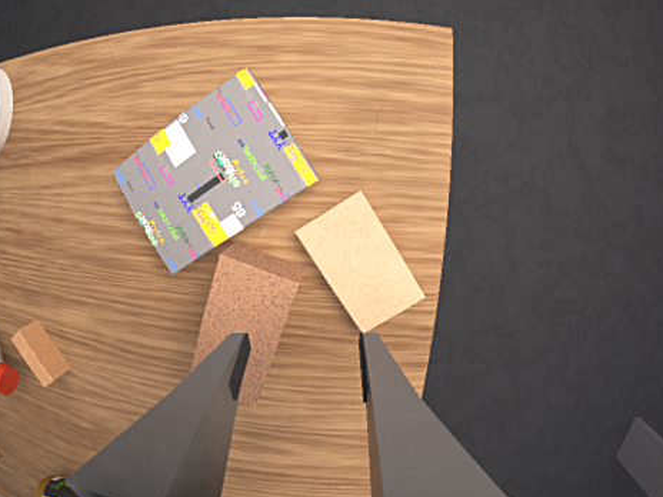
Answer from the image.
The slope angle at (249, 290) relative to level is 0 deg.
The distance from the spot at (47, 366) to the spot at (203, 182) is 22.2 cm.
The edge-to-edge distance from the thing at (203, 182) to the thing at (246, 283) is 0.5 cm.
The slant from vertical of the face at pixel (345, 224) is 90 deg.
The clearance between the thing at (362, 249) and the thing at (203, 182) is 1.8 cm.
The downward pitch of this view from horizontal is 77 deg.
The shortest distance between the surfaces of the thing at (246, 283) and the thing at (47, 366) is 14.4 cm.
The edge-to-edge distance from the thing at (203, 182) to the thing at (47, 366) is 16.6 cm.
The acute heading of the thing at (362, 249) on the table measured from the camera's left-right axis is 58 deg.
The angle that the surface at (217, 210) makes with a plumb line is 90 deg.
